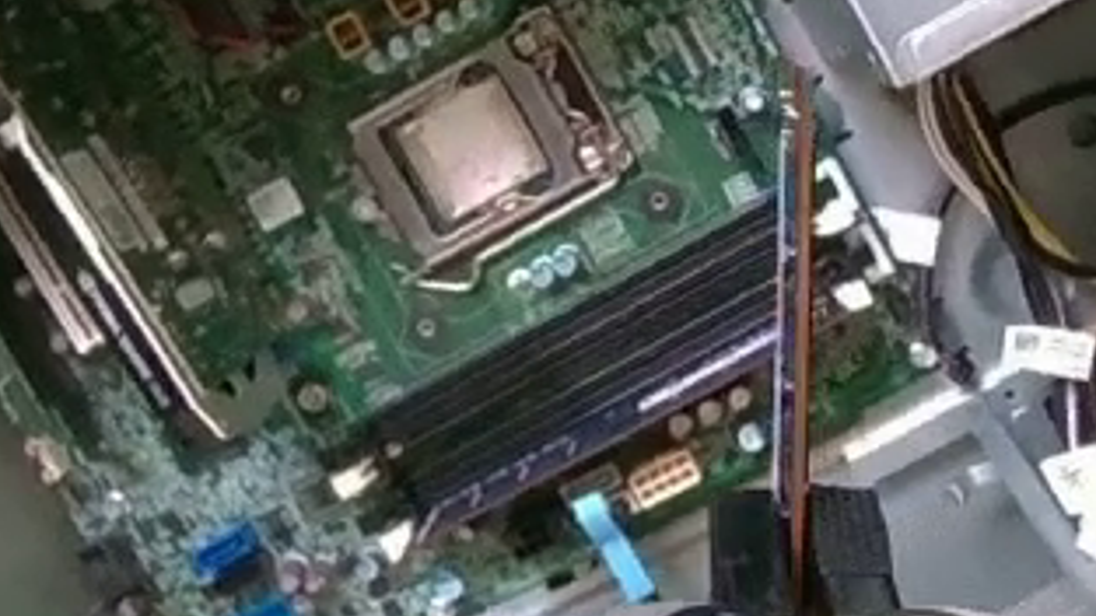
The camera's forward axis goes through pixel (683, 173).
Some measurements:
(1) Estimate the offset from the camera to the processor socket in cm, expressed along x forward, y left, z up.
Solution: [38.0, 5.1, 0.8]
